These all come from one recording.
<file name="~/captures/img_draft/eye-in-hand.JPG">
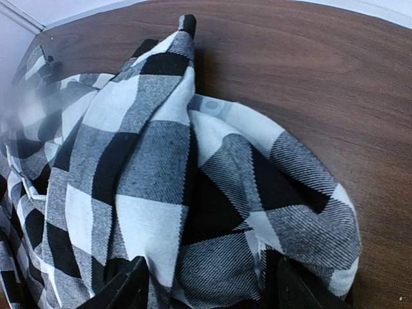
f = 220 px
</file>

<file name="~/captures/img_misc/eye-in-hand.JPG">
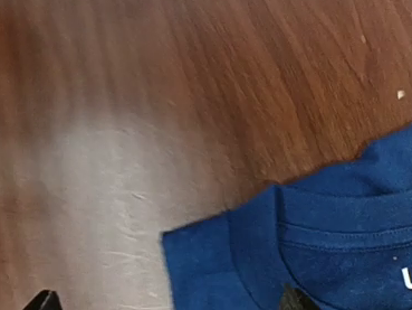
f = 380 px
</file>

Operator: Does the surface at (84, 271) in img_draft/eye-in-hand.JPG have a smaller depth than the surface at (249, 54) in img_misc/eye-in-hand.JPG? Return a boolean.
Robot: true
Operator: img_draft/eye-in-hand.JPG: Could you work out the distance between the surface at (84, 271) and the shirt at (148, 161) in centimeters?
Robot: approx. 8.8 cm
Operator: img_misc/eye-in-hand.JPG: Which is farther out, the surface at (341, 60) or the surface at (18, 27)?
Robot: the surface at (18, 27)
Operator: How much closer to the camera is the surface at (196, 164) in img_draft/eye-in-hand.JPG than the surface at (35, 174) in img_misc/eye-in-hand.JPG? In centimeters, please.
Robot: 10.8 cm
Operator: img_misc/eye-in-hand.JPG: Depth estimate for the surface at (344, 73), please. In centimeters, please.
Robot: approx. 19.1 cm
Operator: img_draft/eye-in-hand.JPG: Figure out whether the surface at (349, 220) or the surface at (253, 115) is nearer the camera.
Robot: the surface at (349, 220)
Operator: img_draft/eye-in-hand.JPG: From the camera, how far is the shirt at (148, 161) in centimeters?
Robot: approx. 10.2 cm
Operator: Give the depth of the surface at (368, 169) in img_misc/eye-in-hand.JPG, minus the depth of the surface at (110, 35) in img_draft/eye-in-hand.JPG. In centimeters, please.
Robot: -3.8 cm
